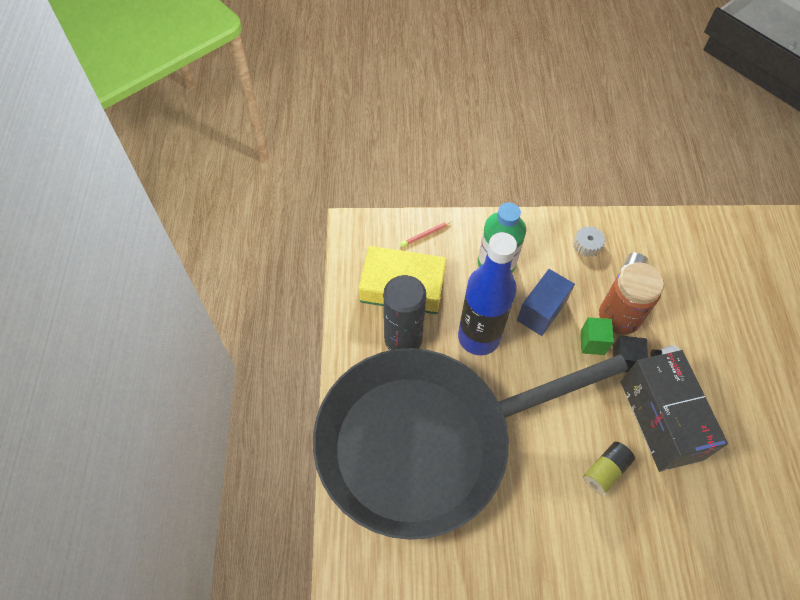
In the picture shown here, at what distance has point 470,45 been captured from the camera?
2.160 m

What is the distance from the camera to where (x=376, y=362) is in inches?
34.73

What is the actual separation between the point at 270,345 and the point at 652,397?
3.361 feet

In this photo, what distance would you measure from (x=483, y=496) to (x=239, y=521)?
0.810 meters

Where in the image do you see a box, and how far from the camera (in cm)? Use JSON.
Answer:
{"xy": [672, 411], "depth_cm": 81.4}

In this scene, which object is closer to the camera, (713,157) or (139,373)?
(139,373)

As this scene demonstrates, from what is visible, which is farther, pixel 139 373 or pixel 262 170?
pixel 262 170

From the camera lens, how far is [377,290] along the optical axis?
0.931 m

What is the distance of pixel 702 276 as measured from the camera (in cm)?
99.4

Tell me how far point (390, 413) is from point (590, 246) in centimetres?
38.8

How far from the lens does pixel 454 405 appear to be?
88.9 cm

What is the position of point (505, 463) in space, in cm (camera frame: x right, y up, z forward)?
(12.7, -19.7, 81.1)

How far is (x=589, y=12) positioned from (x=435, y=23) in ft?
1.698

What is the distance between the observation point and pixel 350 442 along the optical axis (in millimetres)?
863

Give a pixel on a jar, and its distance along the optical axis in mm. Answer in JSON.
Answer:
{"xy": [632, 297], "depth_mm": 863}

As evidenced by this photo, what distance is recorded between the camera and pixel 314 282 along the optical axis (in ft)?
5.667

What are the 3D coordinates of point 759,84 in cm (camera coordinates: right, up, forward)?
(109.6, 65.7, 205.7)

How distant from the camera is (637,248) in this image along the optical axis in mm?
1017

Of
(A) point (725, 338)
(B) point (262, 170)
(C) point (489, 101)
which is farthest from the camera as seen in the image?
(C) point (489, 101)
